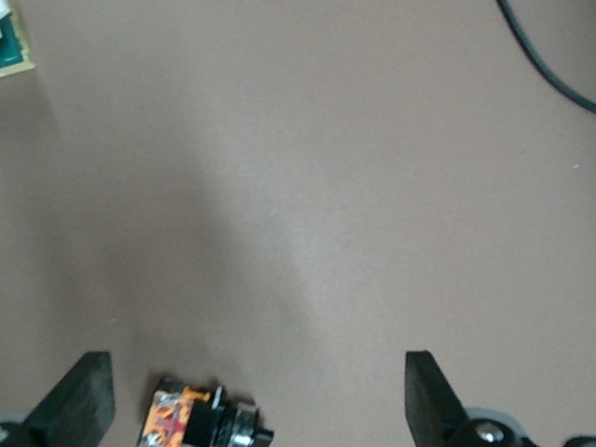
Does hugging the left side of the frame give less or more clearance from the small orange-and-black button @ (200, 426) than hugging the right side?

less

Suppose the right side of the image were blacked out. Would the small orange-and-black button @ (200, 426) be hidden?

no

